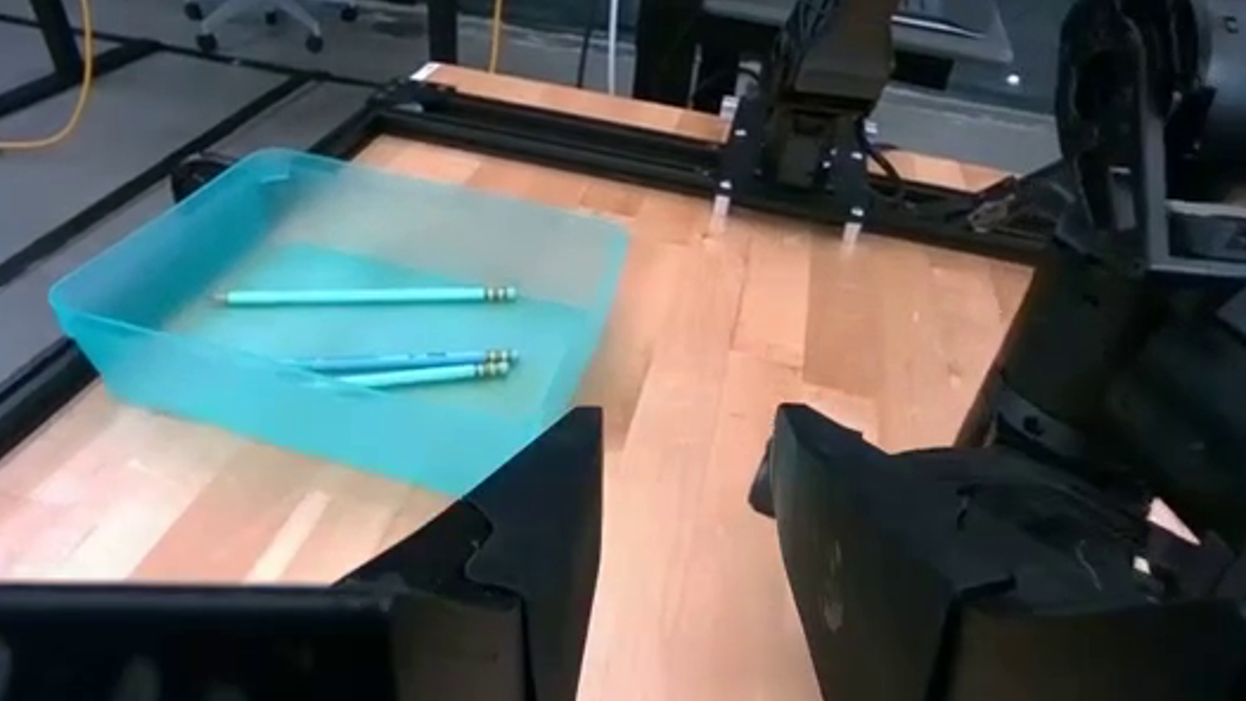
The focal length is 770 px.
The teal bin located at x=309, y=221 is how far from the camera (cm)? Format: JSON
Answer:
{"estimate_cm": 53.1}
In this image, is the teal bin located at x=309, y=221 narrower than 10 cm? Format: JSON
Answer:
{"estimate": false}
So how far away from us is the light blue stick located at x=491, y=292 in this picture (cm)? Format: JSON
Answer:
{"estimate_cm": 51.4}
